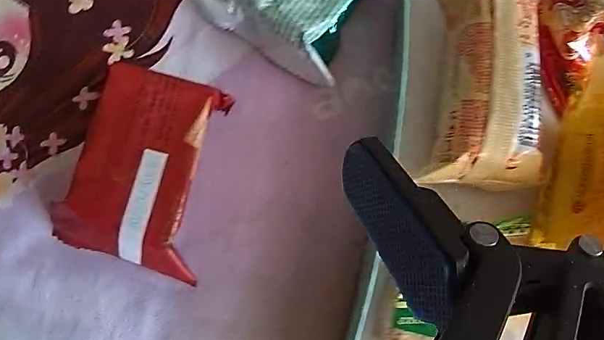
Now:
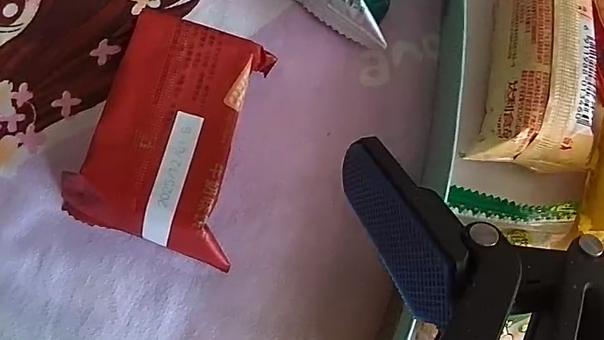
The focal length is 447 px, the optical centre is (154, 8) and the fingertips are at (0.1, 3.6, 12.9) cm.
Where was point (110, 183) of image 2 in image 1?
[89, 210]
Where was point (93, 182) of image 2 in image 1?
[74, 210]
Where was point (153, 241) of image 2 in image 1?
[130, 260]
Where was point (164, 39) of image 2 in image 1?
[133, 87]
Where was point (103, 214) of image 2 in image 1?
[86, 238]
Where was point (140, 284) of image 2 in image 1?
[121, 298]
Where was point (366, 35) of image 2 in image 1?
[316, 75]
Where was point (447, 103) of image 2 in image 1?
[391, 133]
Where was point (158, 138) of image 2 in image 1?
[129, 172]
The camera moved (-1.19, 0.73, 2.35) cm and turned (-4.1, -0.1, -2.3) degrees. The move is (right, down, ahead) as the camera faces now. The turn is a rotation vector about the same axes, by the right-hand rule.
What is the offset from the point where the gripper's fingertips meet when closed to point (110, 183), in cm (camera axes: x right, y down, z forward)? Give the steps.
Match in image 1: (89, 210)
Lens distortion: too large to triangulate
Estimated depth ≈ 12.4 cm
Right of the camera ≈ -1.3 cm
Down from the camera ≈ 5.1 cm
Offset = (right, down, depth) - fingertips = (-1.3, 5.1, 12.4) - (0.1, 3.6, 12.9) = (-1.4, 1.5, -0.5) cm
Is that point where the fingertips would close? maybe
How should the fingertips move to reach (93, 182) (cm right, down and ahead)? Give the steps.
Match in image 1: (74, 210)
Lens distortion: too large to triangulate
Estimated depth ≈ 12.5 cm
Right of the camera ≈ -1.8 cm
Down from the camera ≈ 5.2 cm
Offset = (right, down, depth) - fingertips = (-1.8, 5.2, 12.5) - (0.1, 3.6, 12.9) = (-1.9, 1.6, -0.4) cm
Is that point where the fingertips would close? maybe
